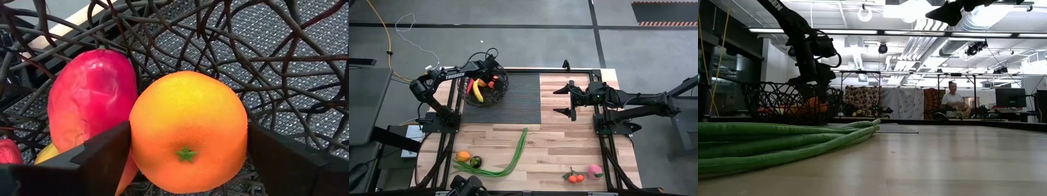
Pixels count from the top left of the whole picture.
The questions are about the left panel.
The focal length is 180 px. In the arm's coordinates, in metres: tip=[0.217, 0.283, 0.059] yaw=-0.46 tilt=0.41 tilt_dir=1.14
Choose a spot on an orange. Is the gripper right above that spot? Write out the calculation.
Orange: pixel (188, 130)
Where the gripper would land: (191, 130)
Error right in the image ≈ -0.003 m
Error up in the image ≈ 0.002 m
Image right, in the arm's axes = (cos(yaw), sin(yaw)) = (cos(-0.46), sin(-0.46)) = (0.896, -0.444)
Image up, in the arm's axes = (-sin(yaw), cos(yaw)) = (0.444, 0.896)
Move = error right × image right + error up × image up = -0.003 × (0.896, -0.444) + 0.002 × (0.444, 0.896) = (-0.002, 0.003) m
New position = tip + move = (0.217, 0.283) + (-0.002, 0.003) = (0.215, 0.286) m
Length of the move = √((-0.002)² + 0.003²) = 0.004 m
Lined up (within 0.02 m)? 0.004 < 0.02, so yes
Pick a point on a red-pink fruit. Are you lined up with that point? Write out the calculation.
Red-pink fruit: pixel (93, 103)
Where the gripper would land: (191, 130)
Error right in the image ≈ -0.064 m
Error up in the image ≈ 0.017 m
Image right, in the arm's axes = (cos(yaw), sin(yaw)) = (cos(-0.46), sin(-0.46)) = (0.896, -0.444)
Image up, in the arm's axes = (-sin(yaw), cos(yaw)) = (0.444, 0.896)
Move = error right × image right + error up × image up = -0.064 × (0.896, -0.444) + 0.017 × (0.444, 0.896) = (-0.050, 0.044) m
New position = tip + move = (0.217, 0.283) + (-0.050, 0.044) = (0.167, 0.327) m
Length of the move = √((-0.050)² + 0.044²) = 0.067 m
Lined up (within 0.02 m)? 0.067 ≥ 0.02, so no
